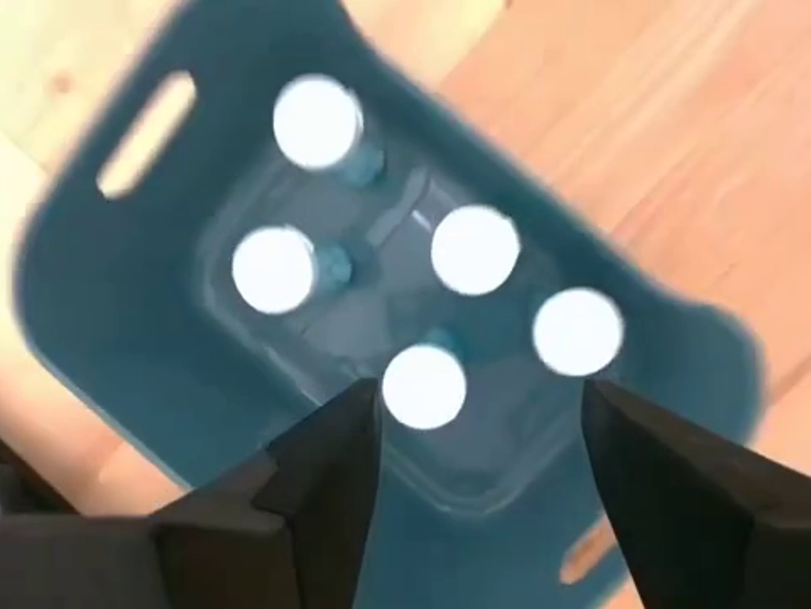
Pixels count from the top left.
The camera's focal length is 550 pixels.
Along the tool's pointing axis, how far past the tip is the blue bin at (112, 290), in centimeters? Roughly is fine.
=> Around 9 centimeters.
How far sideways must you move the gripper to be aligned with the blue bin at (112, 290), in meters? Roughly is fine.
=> Left: 0.13 meters.
